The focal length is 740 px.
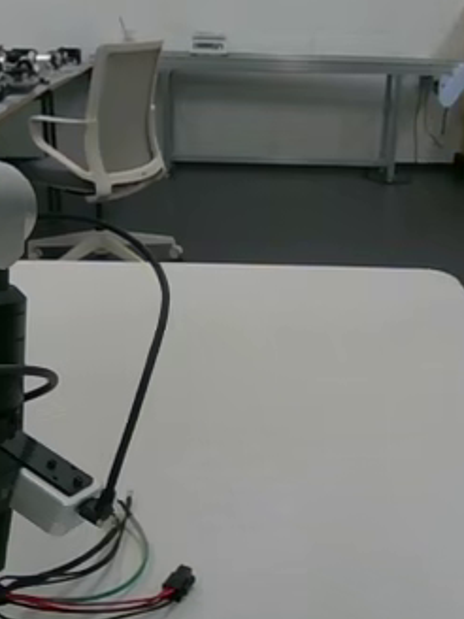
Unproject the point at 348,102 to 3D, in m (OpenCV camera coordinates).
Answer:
(0.798, -1.420, 5.046)

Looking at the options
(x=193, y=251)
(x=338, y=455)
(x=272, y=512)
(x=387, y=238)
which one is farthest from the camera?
(x=387, y=238)

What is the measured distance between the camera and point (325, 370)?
847 mm

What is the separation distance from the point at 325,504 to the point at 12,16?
15.919 ft

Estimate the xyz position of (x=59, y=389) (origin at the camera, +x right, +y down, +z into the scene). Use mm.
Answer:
(-184, 85, 802)

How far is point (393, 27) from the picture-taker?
4.791 meters

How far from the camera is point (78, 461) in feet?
2.215

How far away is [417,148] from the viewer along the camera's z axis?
5.181 m

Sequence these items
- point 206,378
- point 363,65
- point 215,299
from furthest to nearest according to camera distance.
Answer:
point 363,65 > point 215,299 > point 206,378

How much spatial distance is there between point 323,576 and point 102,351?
17.30 inches

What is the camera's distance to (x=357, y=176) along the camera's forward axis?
5.200 m

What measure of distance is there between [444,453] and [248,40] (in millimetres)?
4542

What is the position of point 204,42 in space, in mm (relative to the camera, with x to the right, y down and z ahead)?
(-175, -1732, 4796)

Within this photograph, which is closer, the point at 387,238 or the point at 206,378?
the point at 206,378

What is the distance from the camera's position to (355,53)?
190.84 inches

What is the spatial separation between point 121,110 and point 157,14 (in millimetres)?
2089

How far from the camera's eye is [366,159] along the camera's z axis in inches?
204.39

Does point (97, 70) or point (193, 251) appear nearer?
point (97, 70)

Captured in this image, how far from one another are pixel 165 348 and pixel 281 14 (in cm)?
434.8

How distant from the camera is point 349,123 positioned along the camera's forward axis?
5.096m

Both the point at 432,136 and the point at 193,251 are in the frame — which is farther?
the point at 432,136

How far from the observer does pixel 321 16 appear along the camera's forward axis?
476.3 centimetres

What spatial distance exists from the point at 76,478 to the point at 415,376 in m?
0.499
